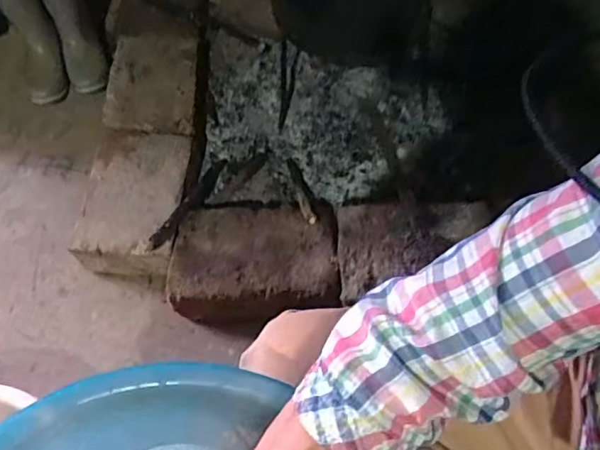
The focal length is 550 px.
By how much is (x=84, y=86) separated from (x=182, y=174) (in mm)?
438

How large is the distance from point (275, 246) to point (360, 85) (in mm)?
462

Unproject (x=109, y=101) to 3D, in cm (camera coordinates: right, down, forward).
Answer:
(-39.2, -25.5, 112.5)

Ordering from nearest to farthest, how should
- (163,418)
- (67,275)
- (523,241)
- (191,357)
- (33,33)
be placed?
(523,241), (163,418), (191,357), (67,275), (33,33)

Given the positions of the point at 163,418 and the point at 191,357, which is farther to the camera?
the point at 191,357

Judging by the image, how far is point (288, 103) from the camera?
3.883 ft

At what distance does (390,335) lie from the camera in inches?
11.39

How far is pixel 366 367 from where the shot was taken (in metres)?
0.286

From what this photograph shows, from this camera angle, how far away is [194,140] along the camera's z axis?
41.87 inches

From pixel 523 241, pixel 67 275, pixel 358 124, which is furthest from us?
pixel 358 124

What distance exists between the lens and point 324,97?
3.796 feet

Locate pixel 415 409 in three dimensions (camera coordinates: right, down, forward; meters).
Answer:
(0.059, 0.094, 0.278)

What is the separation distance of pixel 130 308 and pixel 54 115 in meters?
0.603

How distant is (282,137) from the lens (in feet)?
3.786

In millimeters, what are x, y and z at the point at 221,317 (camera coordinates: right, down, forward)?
(-133, 157, 927)

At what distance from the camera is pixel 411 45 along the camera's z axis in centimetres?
117.6

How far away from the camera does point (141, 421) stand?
1.438ft

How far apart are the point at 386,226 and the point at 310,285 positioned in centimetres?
16.4

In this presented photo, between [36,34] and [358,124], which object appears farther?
[36,34]

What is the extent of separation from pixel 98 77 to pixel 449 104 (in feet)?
2.762

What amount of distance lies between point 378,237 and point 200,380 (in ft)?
1.794

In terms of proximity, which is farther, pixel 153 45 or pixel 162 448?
pixel 153 45

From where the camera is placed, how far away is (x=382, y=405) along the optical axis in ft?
0.922
